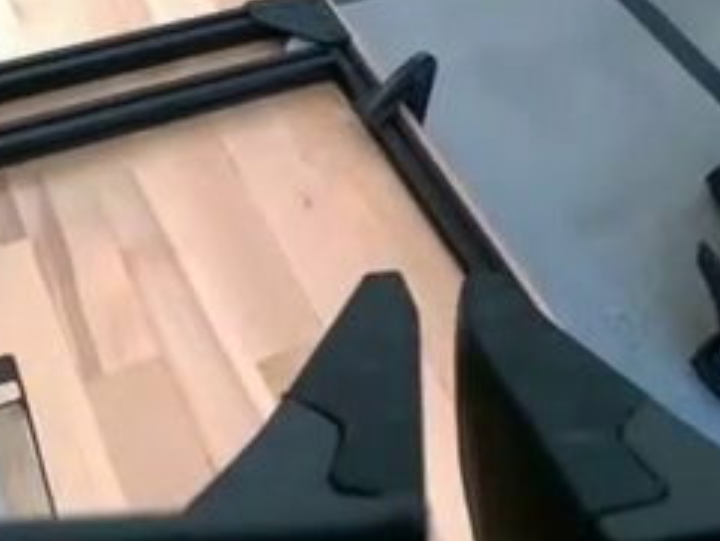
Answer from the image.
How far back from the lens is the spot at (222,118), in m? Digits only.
0.666
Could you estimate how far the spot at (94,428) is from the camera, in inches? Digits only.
20.8
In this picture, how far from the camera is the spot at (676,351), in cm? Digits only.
162.6
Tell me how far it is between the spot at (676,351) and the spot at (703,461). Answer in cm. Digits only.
164.2
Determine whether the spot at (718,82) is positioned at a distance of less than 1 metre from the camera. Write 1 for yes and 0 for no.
0
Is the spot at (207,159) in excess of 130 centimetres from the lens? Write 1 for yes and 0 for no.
0
